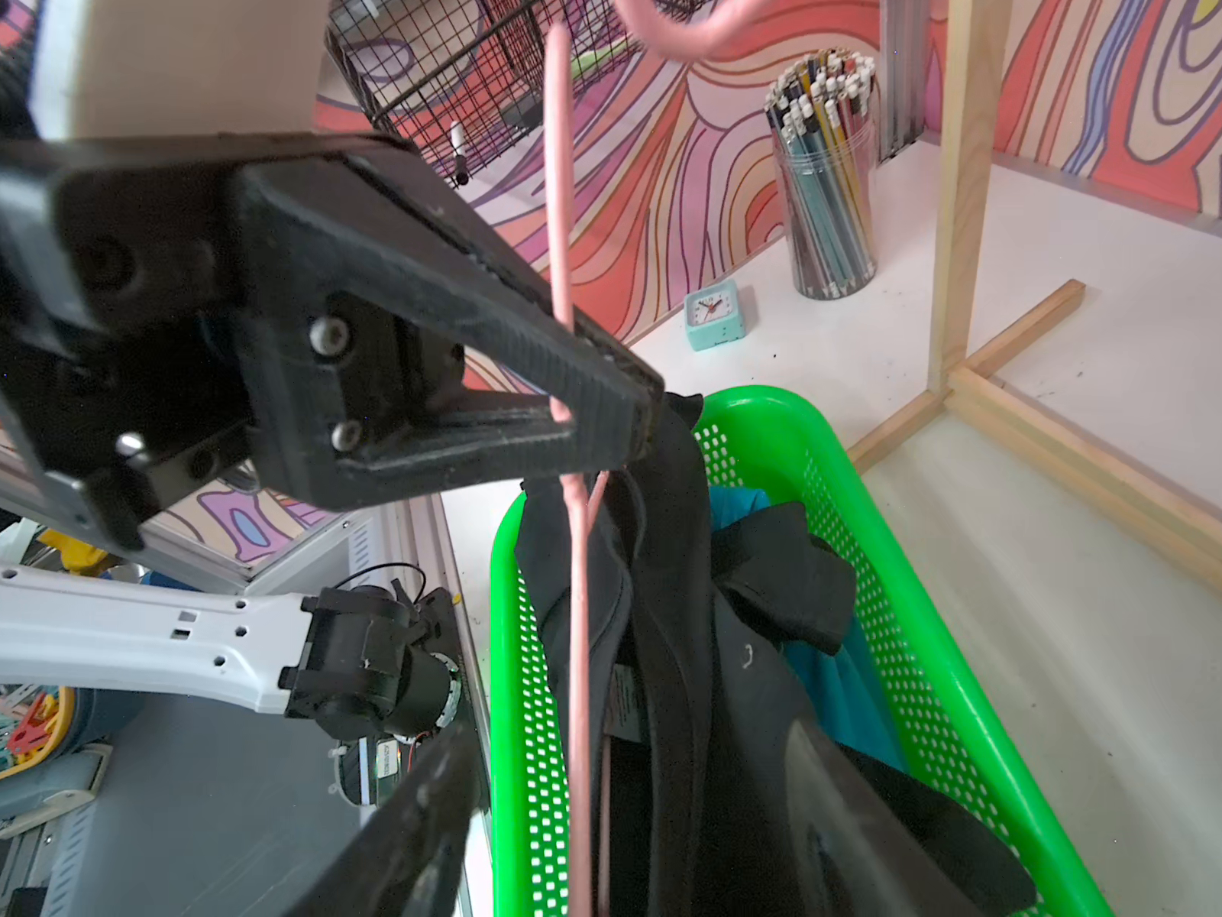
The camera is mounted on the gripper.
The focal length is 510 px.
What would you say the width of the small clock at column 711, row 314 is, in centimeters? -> Approx. 6.1 centimeters.
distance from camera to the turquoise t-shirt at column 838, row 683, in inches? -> Approx. 11.7 inches.
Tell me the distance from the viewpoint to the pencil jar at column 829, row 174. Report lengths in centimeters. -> Approx. 44.2 centimeters.
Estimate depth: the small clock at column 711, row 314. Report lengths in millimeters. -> Approx. 559 millimeters.
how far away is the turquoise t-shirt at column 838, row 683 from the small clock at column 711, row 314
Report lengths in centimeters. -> Approx. 37.6 centimeters.
